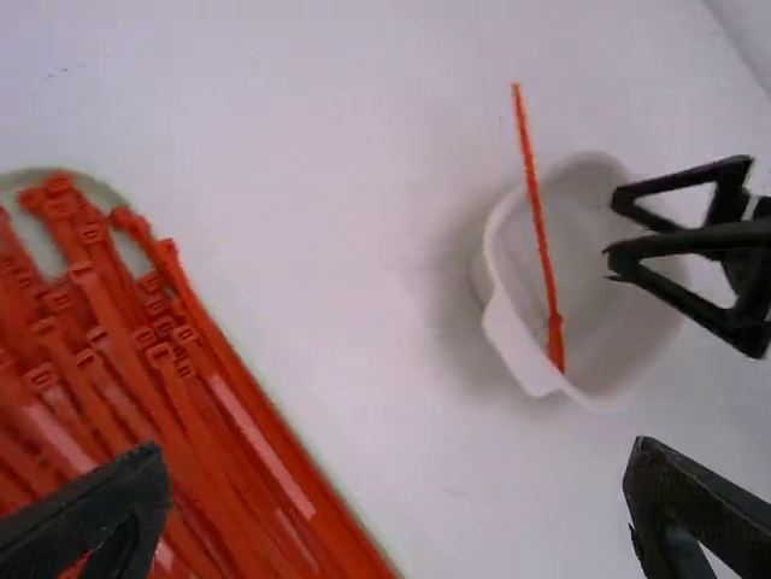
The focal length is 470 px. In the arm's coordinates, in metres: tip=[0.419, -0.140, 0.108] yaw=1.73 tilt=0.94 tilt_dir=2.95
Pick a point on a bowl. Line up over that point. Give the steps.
Bowl: at (512, 332)
Spot straight below the gripper: (270, 479)
Gap right in the picture ≈ 0.118 m
Gap up in the picture ≈ 0.075 m
Picture right, in the arm's axes = (cos(yaw), sin(yaw)) = (cos(1.73), sin(1.73)) = (-0.159, 0.987)
Picture up, in the arm's axes = (-sin(yaw), cos(yaw)) = (-0.987, -0.159)
Move = gap right * picture right + gap up * picture up = 0.118 * (-0.159, 0.987) + 0.075 * (-0.987, -0.159) = (-0.093, 0.105) m
Goal = tip + move = (0.419, -0.140) + (-0.093, 0.105) = (0.326, -0.035) m
Length of the move = sqrt((-0.093)^2 + 0.105^2) = 0.140 m
Lined up before the move (within 0.02 m)? 0.140 >= 0.02, so no
